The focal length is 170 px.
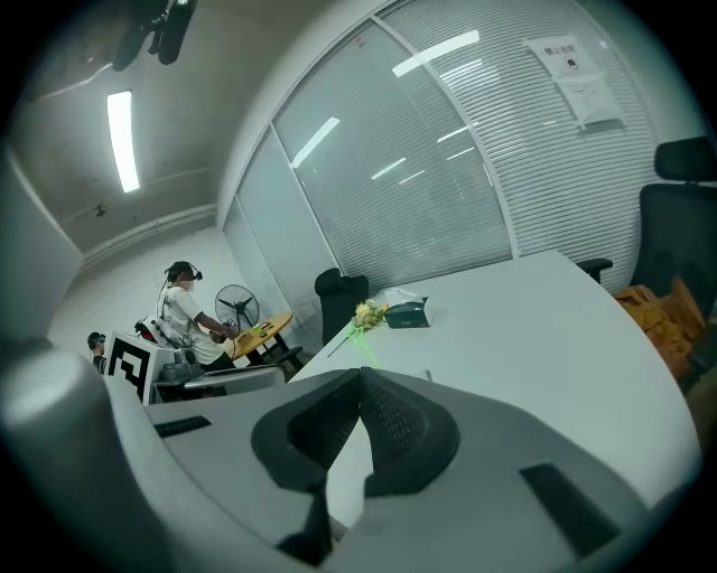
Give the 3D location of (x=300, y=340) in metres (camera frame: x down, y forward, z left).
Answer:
(0.793, 2.273, 0.832)

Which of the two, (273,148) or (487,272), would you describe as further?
(273,148)

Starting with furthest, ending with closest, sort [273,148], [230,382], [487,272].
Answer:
[273,148], [487,272], [230,382]

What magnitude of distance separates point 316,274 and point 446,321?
118.3 centimetres

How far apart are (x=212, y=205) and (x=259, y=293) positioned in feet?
5.56

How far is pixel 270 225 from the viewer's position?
5.094 feet

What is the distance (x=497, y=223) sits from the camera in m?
0.63

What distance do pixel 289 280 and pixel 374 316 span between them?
1.36m

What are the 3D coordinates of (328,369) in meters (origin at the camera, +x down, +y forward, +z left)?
(0.291, 0.541, 0.105)

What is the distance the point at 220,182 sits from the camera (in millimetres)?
1849

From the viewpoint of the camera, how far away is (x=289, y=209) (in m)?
1.32

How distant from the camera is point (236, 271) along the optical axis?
2.52 metres

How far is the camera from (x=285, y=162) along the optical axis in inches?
44.34

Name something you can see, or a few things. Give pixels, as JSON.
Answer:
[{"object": "person", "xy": [185, 301]}]

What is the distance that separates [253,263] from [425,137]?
7.694 feet

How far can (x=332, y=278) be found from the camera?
1.07m

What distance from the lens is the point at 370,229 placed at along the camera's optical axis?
1.02 m

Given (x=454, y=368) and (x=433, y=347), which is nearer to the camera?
(x=454, y=368)
